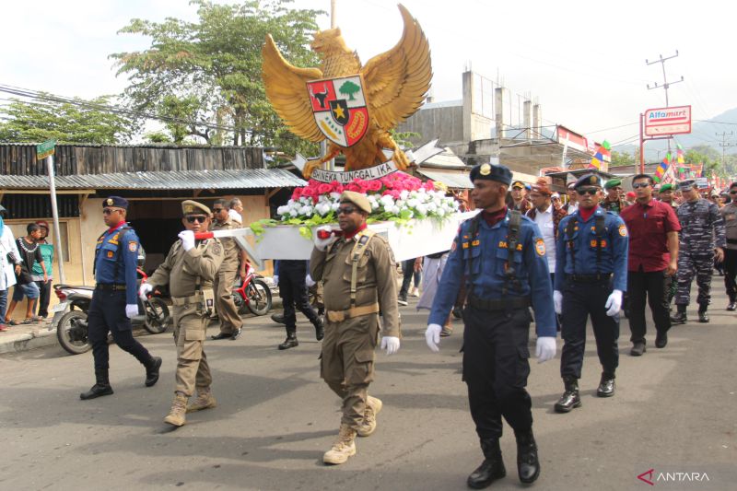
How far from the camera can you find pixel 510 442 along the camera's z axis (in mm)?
3971

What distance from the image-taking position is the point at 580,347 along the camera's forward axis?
470 cm

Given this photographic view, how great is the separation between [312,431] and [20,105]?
887 inches

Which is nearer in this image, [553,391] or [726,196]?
[553,391]

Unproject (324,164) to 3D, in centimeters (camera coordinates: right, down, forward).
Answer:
(-51, -95, 667)

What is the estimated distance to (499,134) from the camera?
115 ft

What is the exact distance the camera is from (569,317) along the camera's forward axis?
4777 mm

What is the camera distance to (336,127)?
575 centimetres

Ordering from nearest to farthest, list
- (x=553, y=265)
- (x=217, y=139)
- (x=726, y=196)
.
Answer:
1. (x=553, y=265)
2. (x=726, y=196)
3. (x=217, y=139)

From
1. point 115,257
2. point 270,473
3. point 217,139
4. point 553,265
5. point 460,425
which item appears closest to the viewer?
point 270,473

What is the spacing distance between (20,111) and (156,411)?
2103cm

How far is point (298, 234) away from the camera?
201 inches

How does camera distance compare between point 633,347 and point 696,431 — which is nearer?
point 696,431

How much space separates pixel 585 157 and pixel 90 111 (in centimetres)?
2762

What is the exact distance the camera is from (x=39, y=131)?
818 inches

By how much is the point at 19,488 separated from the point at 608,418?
4.14 m

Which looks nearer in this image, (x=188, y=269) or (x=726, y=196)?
(x=188, y=269)

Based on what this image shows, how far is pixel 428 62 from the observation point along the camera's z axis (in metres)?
5.45

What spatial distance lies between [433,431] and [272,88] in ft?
12.6

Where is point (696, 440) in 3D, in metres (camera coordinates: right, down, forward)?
(2.25, 1.34, 3.91)

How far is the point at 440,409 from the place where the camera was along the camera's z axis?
15.5 feet

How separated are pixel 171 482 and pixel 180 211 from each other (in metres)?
10.6

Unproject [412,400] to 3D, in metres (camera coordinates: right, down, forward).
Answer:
(0.38, 1.35, 5.00)
